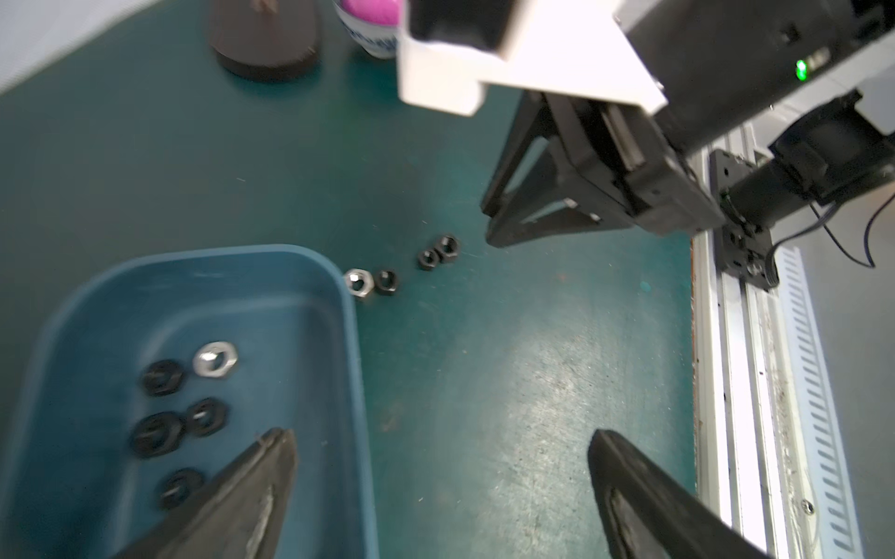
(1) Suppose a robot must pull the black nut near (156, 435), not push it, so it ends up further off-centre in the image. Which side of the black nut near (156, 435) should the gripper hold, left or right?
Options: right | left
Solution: left
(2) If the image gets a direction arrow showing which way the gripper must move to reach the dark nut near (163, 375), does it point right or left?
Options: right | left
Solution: left
